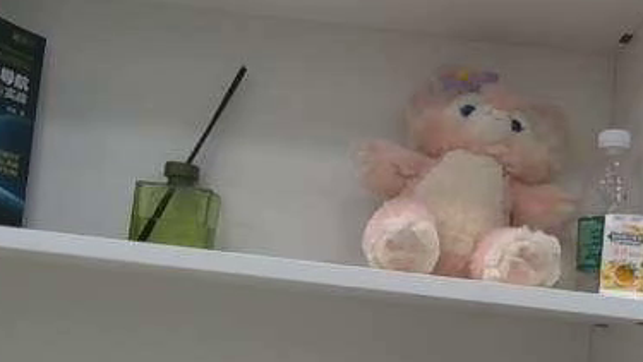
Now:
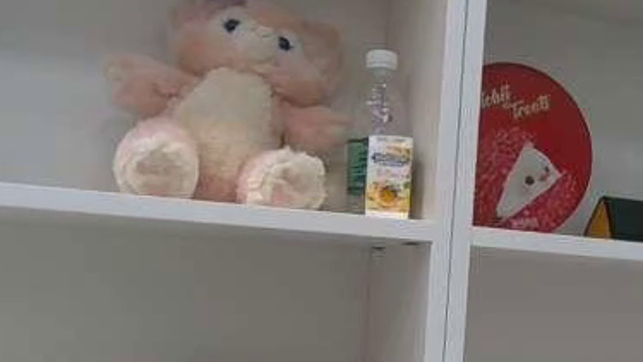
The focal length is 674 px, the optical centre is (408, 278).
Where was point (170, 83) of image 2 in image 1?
[410, 165]
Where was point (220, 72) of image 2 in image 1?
[455, 154]
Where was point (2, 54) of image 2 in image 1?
[267, 142]
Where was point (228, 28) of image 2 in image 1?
[464, 113]
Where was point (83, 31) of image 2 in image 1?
[334, 121]
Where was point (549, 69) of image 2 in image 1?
out of view
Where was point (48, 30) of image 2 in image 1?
[306, 120]
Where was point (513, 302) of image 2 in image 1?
out of view
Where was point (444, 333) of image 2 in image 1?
out of view
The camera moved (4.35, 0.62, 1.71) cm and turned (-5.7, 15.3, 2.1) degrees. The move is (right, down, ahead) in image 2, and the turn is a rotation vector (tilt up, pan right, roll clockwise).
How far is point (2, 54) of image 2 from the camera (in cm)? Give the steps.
In image 1: (267, 142)
Lens distortion: too large to triangulate
Estimated depth ≈ 68.0 cm
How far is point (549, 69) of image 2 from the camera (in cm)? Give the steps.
In image 1: out of view, so can't triangulate
Estimated depth ≈ 85.6 cm
